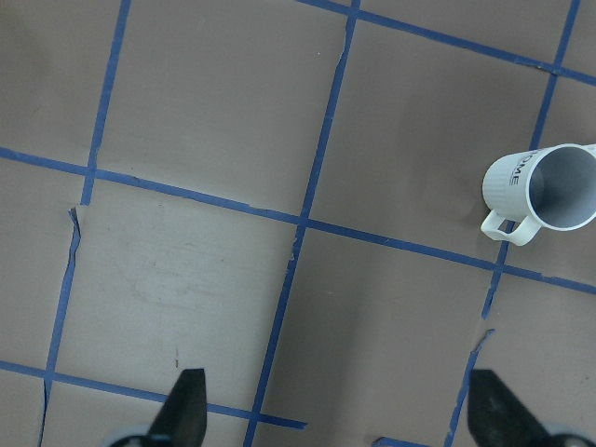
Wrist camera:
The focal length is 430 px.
Q: How far away is the cup from the hand's fingertips in inches? A rough figure will do.
A: The distance separating the cup from the fingertips is 17 inches.
Q: From the gripper's perspective, how far above or below its aim is the handle @ (528, 227) in inches? A rough figure will do.
A: Relative to where the jaws point in the wrist view, the handle @ (528, 227) is 1 inch up.
Q: is the handle @ (528, 227) more right than the gripper fingers
A: yes
